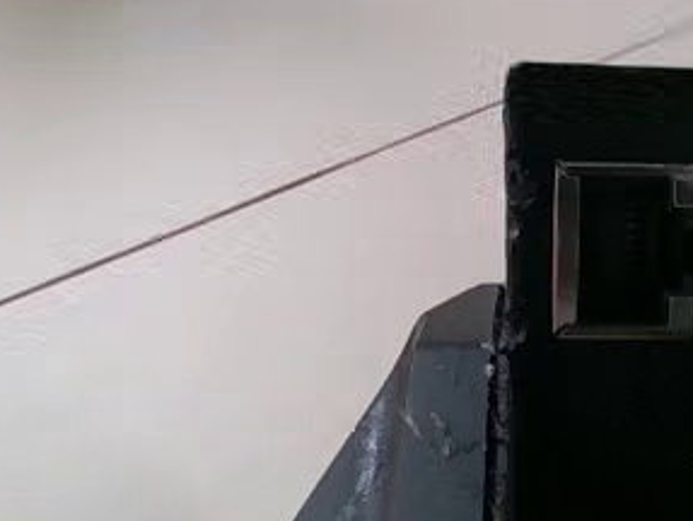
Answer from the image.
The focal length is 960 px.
Looking at this photo, what's the depth of the point at <619, 102> (cm)? Number only.
7.6
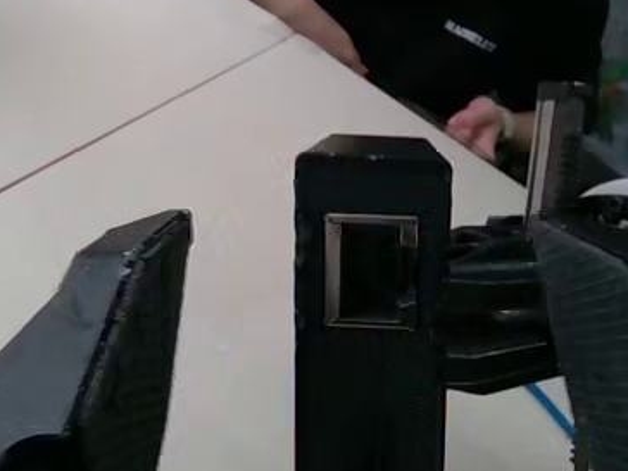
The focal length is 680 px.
Looking at this photo, what's the depth of the small black box @ <371, 351> (cm)? Number only.
10.6
